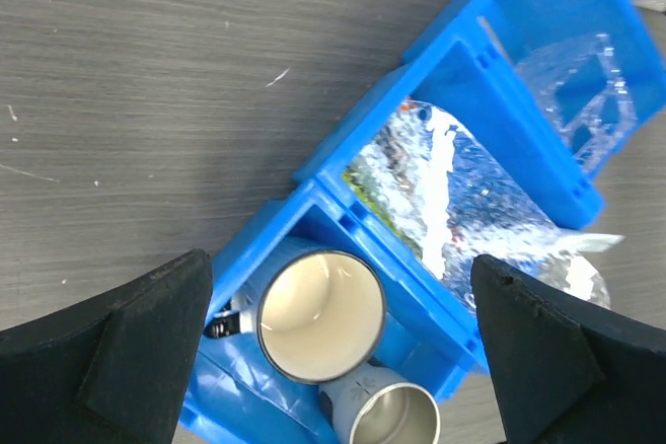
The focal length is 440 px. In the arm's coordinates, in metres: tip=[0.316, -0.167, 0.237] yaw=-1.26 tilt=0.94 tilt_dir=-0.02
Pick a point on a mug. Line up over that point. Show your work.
Mug: at (399, 422)
Where the gripper would land: (262, 238)
Gap right in the picture ~ 0.125 m
Gap up in the picture ~ -0.157 m
Picture right, in the arm's axes = (cos(yaw), sin(yaw)) = (cos(-1.26), sin(-1.26)) = (0.306, -0.952)
Picture up, in the arm's axes = (-sin(yaw), cos(yaw)) = (0.952, 0.306)
Move = gap right * picture right + gap up * picture up = 0.125 * (0.306, -0.952) + (-0.157) * (0.952, 0.306) = (-0.111, -0.167) m
New position = tip + move = (0.316, -0.167) + (-0.111, -0.167) = (0.205, -0.334) m
Distance to move = sqrt((-0.111)**2 + (-0.167)**2) = 0.201 m
Lined up before moving (within 0.02 m)? 0.201 >= 0.02, so no
